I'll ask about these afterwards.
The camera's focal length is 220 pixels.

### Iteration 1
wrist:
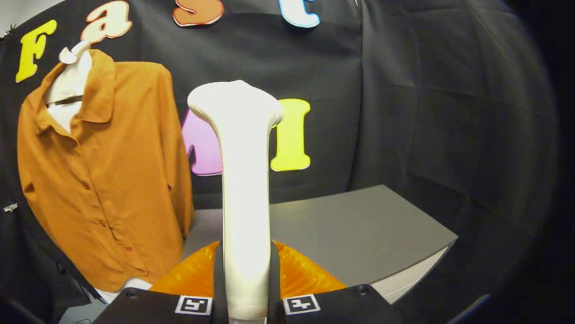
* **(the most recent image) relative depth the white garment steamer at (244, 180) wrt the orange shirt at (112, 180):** -18cm
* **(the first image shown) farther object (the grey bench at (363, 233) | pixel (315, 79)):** pixel (315, 79)

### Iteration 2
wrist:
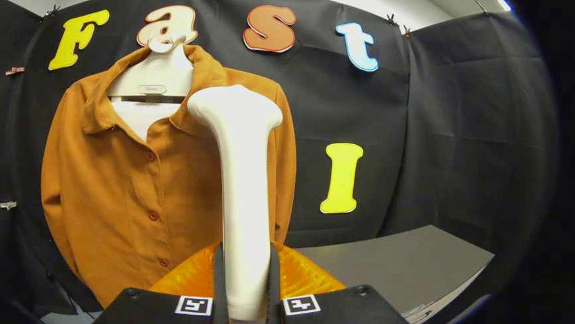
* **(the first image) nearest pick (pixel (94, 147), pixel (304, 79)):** pixel (94, 147)
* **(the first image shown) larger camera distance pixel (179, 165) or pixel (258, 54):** pixel (258, 54)
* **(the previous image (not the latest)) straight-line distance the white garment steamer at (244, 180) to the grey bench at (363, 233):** 38cm
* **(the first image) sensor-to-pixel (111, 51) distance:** 50cm
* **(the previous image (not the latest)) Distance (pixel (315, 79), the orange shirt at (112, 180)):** 81cm
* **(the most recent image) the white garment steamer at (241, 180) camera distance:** 12cm
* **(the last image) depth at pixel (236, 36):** 67cm
